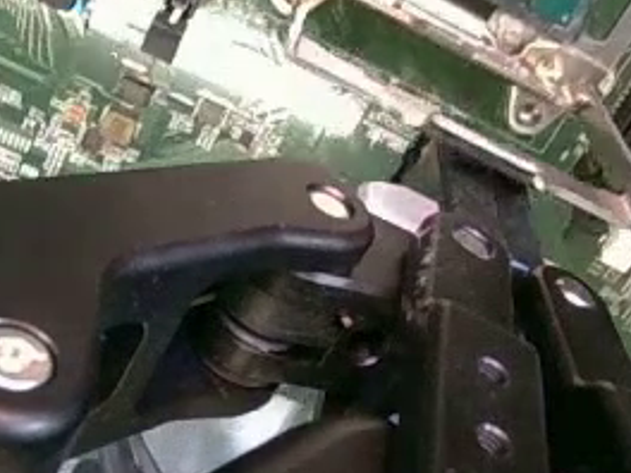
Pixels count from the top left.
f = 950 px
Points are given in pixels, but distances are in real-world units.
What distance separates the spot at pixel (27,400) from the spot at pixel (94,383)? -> Close to 7 mm.
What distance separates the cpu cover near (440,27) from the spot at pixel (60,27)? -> Close to 78 mm.
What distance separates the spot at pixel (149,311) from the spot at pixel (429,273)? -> Close to 37 mm.
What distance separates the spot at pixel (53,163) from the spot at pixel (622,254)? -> Close to 126 mm.
